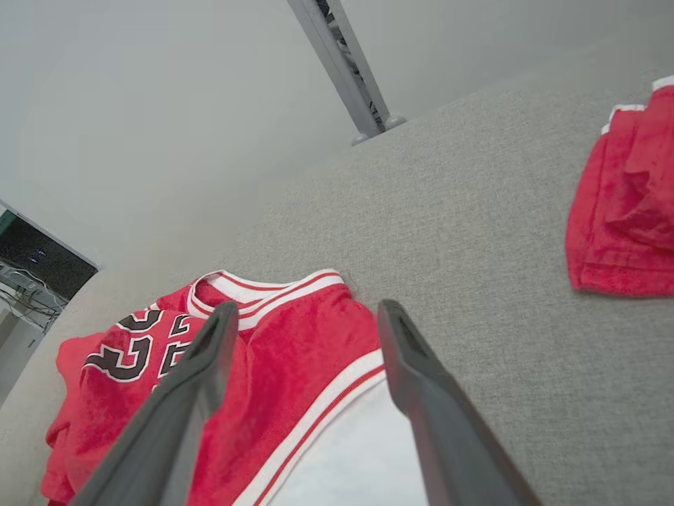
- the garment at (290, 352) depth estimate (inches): 8.4
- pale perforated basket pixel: Not in the image
